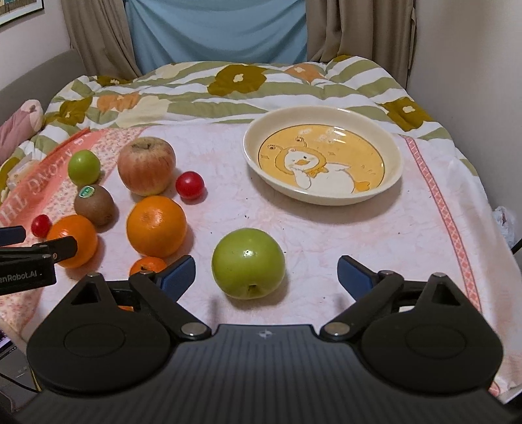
### Would the robot find the green apple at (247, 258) too wide for its fingers, which open to 0.027 meters?
Yes

### To reach the duck bowl at (319, 155), which is stationary, would the green apple move closer to the camera or farther from the camera?
Farther

### right or left: where does the cloth at (432, 222) have to go to get to the green apple?
Left

### In the picture, would the cloth at (432, 222) be moved right or left to get to the duck bowl at (319, 155)?
Left

### In the image, is the green apple up or down from the duck bowl at (319, 155)?
Down

